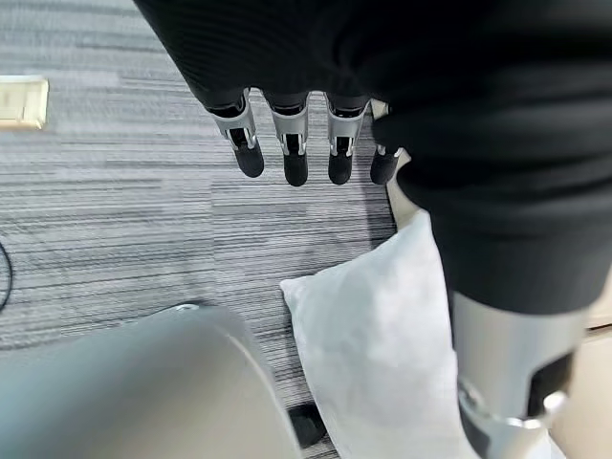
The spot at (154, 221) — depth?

561 millimetres

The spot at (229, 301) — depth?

556 millimetres

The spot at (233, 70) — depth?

84 millimetres

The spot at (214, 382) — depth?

156 millimetres

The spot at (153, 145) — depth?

598 millimetres

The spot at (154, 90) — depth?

628 millimetres

